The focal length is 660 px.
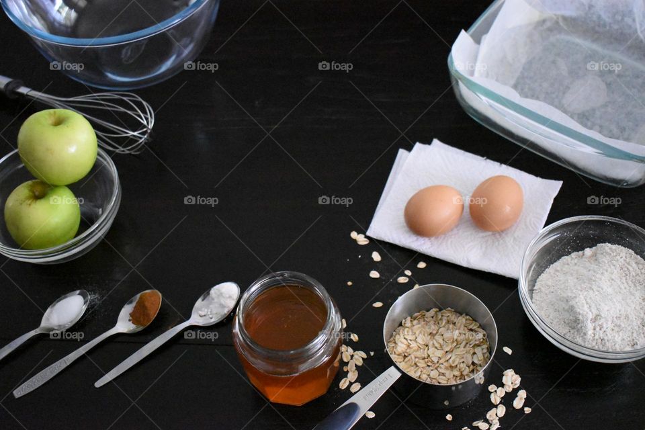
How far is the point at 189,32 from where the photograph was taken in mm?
1037

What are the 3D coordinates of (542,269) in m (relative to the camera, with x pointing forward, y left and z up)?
(0.93, -0.31, -0.08)

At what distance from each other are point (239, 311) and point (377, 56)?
61cm

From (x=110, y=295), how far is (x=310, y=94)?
47 centimetres

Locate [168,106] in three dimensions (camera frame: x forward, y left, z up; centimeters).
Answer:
(114, 26, 19)

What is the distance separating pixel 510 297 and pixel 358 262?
0.22 meters

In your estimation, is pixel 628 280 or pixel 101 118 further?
pixel 101 118

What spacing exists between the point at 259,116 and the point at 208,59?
0.17 m

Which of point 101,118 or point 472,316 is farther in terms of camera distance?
point 101,118

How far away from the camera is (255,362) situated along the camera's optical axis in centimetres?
77

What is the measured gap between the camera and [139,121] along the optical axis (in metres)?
1.13

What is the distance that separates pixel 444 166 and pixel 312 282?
347 millimetres

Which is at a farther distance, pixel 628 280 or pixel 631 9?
pixel 631 9

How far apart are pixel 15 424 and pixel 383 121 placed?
2.29ft

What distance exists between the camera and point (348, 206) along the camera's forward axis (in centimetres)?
102

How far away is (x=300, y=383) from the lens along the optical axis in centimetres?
80

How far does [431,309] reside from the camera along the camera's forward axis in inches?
35.0

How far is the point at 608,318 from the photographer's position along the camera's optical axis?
2.77 ft

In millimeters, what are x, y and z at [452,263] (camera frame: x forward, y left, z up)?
(955, -187, -70)

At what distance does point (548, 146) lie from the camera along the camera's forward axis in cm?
102

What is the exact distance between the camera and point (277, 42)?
1.22 metres
